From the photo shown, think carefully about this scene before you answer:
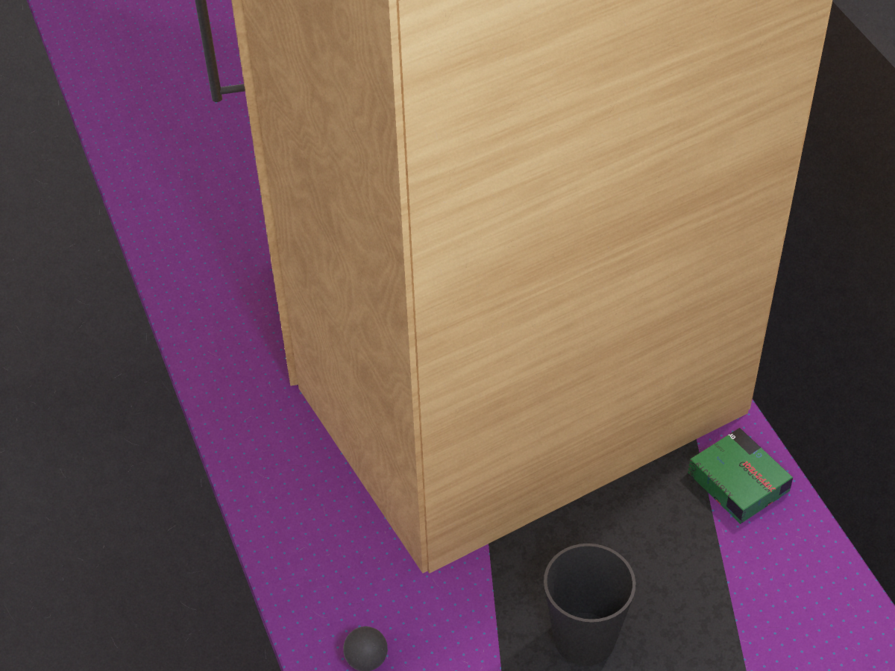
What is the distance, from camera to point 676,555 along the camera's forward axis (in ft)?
5.271

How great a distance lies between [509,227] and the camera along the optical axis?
50.70 inches

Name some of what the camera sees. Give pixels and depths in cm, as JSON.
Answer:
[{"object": "ball", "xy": [365, 649], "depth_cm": 149.9}]

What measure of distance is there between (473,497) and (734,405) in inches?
13.09

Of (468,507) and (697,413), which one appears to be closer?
(468,507)

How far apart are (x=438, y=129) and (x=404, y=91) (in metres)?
0.055

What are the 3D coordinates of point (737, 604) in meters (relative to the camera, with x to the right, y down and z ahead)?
(0.288, 0.267, 1.568)

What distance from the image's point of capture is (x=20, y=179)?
10.081ft

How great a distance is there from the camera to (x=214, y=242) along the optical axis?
1.913 m

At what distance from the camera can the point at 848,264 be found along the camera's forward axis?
2.023 metres

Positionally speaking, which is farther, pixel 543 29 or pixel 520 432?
pixel 520 432

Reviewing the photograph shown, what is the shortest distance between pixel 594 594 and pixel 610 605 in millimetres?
19

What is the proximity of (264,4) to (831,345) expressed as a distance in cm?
110.3

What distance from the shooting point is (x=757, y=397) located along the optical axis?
2.417 m

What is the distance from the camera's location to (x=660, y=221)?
54.85 inches

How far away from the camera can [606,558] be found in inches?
59.00

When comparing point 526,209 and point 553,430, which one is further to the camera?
point 553,430

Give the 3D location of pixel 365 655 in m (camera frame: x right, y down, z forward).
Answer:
(-0.078, 0.304, 1.498)
